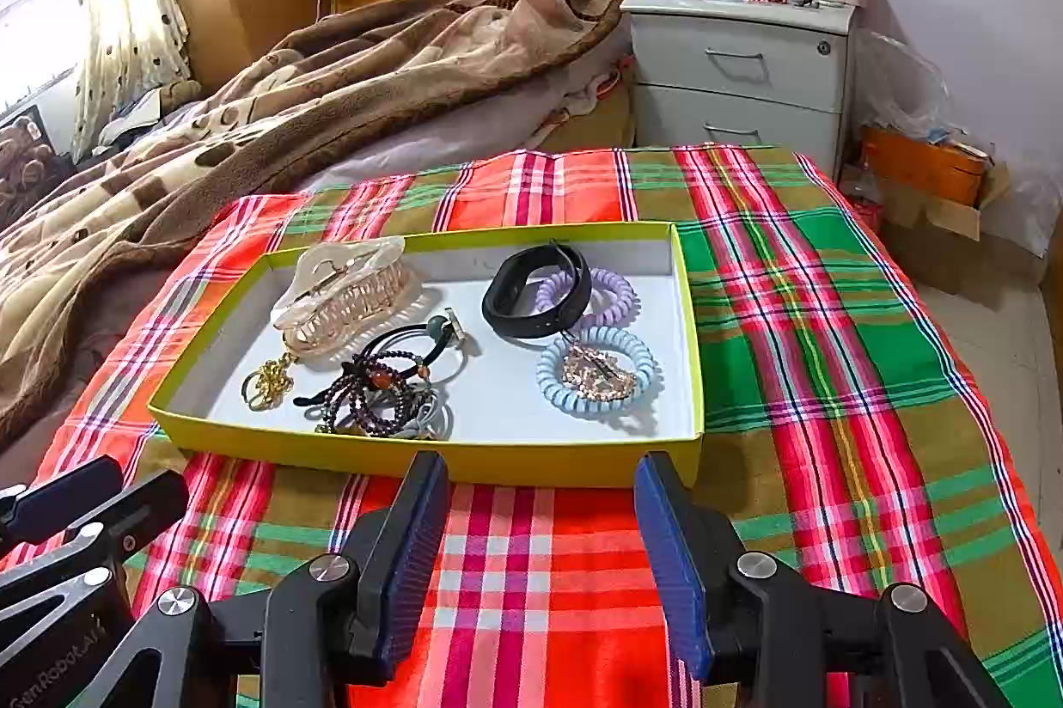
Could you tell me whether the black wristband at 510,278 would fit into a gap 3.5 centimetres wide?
no

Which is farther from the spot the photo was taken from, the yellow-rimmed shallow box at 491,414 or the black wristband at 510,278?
the black wristband

